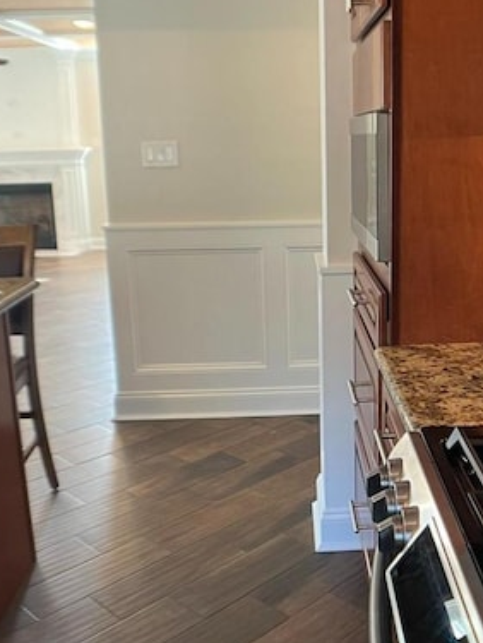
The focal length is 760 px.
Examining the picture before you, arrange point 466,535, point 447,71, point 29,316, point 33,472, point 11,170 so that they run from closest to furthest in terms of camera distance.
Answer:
1. point 466,535
2. point 447,71
3. point 29,316
4. point 33,472
5. point 11,170

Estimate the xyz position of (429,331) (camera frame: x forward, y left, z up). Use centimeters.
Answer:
(162, -41, -2)

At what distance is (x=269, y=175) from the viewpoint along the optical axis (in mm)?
3689

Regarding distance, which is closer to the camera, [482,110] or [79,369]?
[482,110]

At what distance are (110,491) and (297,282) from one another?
133 centimetres

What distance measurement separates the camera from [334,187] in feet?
7.93

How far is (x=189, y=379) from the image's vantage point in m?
3.88

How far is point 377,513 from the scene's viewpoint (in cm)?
120

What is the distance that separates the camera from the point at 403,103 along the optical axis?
1527mm

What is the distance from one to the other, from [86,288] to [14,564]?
4.73m

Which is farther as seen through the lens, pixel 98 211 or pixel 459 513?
pixel 98 211

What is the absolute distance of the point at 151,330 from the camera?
3851 millimetres

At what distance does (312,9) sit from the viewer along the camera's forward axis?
11.5 feet

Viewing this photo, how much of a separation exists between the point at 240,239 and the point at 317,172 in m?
0.50

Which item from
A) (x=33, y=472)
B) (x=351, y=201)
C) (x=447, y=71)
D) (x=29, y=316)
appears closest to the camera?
(x=447, y=71)

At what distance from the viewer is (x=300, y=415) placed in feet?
12.5

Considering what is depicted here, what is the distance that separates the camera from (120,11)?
11.7 ft

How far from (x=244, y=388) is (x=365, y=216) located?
201 centimetres

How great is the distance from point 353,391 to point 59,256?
713 centimetres

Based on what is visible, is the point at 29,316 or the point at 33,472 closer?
the point at 29,316

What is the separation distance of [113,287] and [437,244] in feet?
8.14

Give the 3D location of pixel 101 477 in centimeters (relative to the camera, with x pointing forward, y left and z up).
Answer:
(328, 56, -64)

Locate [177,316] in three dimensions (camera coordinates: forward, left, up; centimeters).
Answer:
(383, 30, 3)
